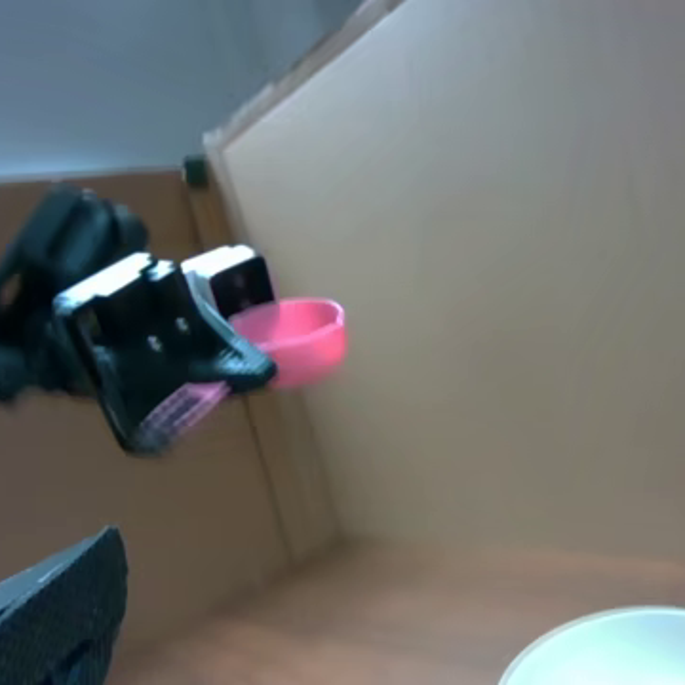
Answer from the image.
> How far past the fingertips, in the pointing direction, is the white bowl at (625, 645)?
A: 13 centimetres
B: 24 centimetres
B
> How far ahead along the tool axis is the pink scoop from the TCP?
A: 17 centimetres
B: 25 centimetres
B
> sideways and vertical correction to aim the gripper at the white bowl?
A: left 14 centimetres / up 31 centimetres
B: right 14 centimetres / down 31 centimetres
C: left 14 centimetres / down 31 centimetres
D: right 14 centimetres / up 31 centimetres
B
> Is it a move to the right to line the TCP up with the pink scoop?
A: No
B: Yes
A
